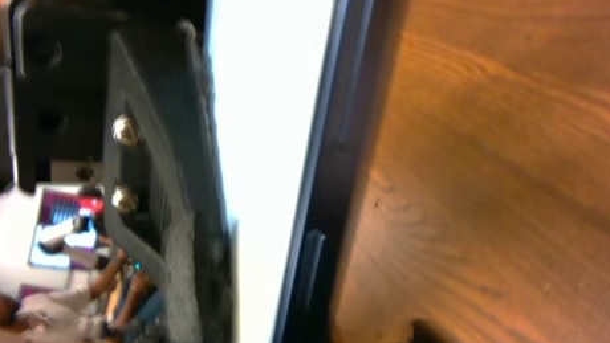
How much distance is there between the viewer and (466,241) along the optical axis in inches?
14.99

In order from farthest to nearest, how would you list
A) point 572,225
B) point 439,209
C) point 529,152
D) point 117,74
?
point 439,209, point 529,152, point 572,225, point 117,74

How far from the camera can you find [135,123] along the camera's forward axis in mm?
110

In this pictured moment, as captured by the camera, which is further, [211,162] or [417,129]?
[417,129]

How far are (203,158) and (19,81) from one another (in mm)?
73

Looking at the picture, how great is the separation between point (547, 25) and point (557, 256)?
0.628 ft

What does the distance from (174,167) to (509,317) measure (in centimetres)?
32.1

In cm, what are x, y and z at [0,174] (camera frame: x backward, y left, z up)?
(-20.1, 14.3, -0.1)

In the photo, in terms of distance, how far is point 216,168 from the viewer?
9.0cm

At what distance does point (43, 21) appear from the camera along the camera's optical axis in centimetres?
11.3

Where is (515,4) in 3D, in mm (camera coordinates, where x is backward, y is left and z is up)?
(-395, -192, 153)

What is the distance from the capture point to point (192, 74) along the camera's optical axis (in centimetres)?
10.2

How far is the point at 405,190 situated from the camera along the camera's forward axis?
0.470m

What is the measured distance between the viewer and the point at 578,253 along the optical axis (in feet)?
0.960

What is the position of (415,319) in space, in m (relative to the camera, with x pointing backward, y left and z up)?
(-0.411, -0.107, -0.143)

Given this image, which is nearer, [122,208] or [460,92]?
[122,208]

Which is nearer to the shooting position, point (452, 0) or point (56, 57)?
point (56, 57)

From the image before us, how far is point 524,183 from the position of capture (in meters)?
0.344

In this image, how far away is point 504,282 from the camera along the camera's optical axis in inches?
13.26

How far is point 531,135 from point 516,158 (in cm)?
2.1

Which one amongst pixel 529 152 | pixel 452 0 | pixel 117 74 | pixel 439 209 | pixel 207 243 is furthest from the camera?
pixel 452 0

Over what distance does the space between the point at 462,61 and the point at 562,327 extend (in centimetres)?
26.4

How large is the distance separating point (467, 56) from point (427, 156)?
10.8 centimetres
